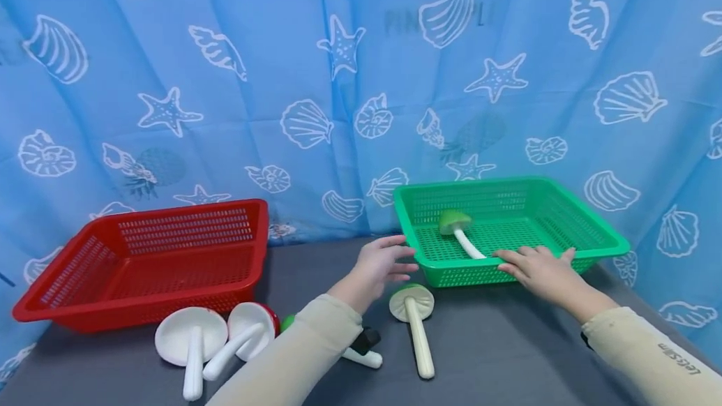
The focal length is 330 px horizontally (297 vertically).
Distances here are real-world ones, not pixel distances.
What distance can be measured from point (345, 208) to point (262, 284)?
0.230 metres

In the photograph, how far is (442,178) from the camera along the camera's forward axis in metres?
0.720

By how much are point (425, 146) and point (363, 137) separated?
13.6 cm

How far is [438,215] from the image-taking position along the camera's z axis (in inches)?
29.53

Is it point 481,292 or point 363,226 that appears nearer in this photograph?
point 481,292

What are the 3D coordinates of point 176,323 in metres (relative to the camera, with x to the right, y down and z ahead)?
(-0.273, 0.200, 0.487)

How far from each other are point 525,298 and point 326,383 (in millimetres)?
364

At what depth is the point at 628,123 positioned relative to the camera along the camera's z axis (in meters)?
0.595

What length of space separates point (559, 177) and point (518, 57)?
0.972 feet

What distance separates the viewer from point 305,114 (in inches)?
22.34

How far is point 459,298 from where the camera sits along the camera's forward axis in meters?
0.577

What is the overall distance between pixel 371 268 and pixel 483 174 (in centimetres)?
44.3

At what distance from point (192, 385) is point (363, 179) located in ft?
1.520

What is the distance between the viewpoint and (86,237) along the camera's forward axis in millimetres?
640

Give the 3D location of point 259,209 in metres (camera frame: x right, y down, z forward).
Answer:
(-0.207, 0.015, 0.672)

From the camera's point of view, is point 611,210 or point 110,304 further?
point 611,210

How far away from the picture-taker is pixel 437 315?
548 mm

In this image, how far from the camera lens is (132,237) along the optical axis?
2.282ft

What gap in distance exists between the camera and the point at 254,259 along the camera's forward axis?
1.789 feet

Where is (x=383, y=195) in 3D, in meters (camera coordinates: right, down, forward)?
(0.049, -0.018, 0.719)

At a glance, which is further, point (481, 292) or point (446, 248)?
point (446, 248)
